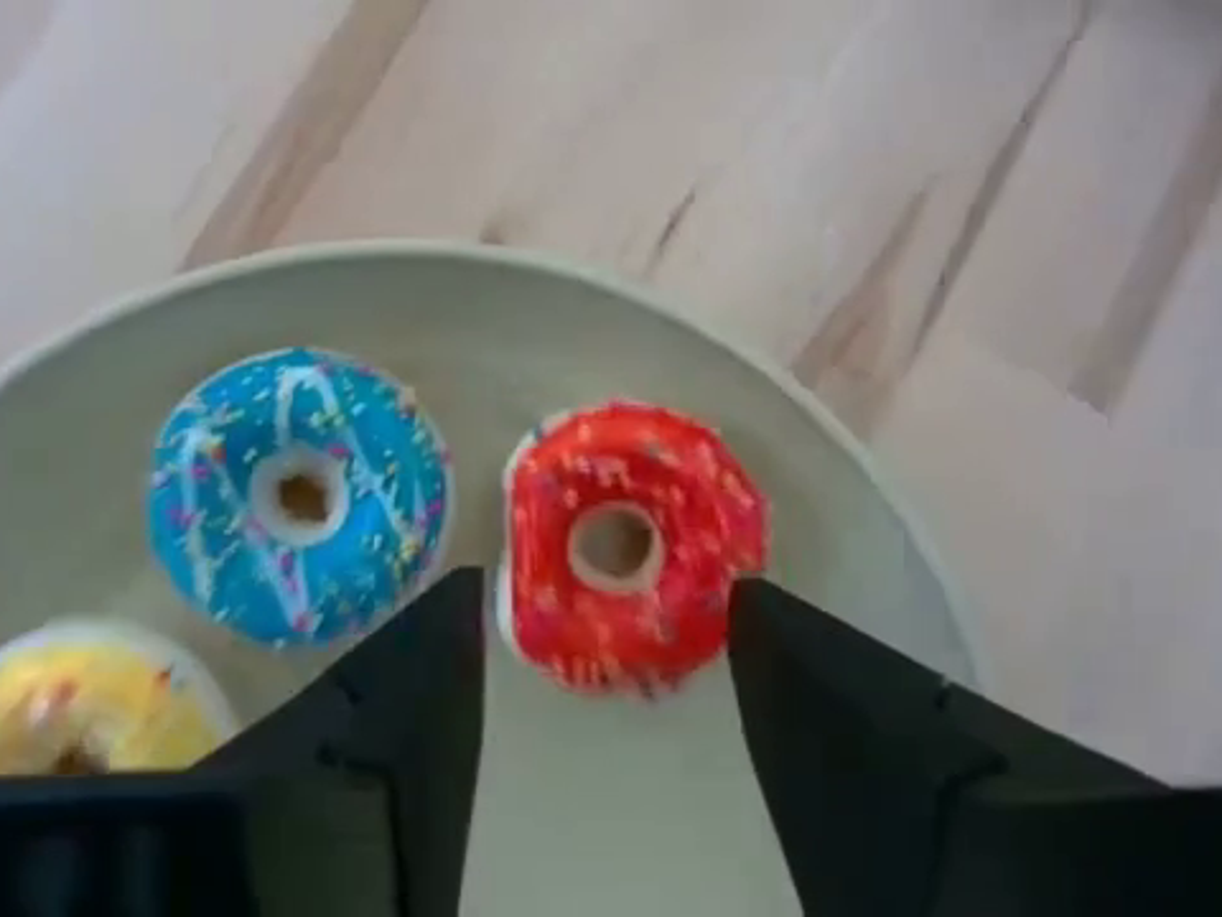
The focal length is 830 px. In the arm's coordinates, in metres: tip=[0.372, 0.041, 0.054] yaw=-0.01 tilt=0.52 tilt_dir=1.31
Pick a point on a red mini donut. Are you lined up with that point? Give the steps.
Red mini donut: pixel (630, 541)
Going straight down, the gripper lands at: (580, 607)
Error right in the image ≈ 0.010 m
Error up in the image ≈ 0.011 m
Image right, in the arm's axes = (cos(yaw), sin(yaw)) = (cos(-0.01), sin(-0.01)) = (1.000, -0.010)
Image up, in the arm's axes = (-sin(yaw), cos(yaw)) = (0.010, 1.000)
Move = error right × image right + error up × image up = 0.010 × (1.000, -0.010) + 0.011 × (0.010, 1.000) = (0.010, 0.011) m
Target = tip + move = (0.372, 0.041) + (0.010, 0.011) = (0.382, 0.052) m
Distance to move = √(0.010² + 0.011²) = 0.015 m
Lined up (within 0.02 m)? 0.015 < 0.02, so yes
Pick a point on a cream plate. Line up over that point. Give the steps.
Cream plate: pixel (563, 319)
Going straight down, the gripper lands at: (580, 607)
Error right in the image ≈ -0.003 m
Error up in the image ≈ 0.051 m
Image right, in the arm's axes = (cos(yaw), sin(yaw)) = (cos(-0.01), sin(-0.01)) = (1.000, -0.010)
Image up, in the arm's axes = (-sin(yaw), cos(yaw)) = (0.010, 1.000)
Move = error right × image right + error up × image up = -0.003 × (1.000, -0.010) + 0.051 × (0.010, 1.000) = (-0.002, 0.051) m
Target = tip + move = (0.372, 0.041) + (-0.002, 0.051) = (0.370, 0.092) m
Distance to move = √((-0.002)² + 0.051²) = 0.051 m
Lined up already (within 0.02 m)? 0.051 ≥ 0.02, so no
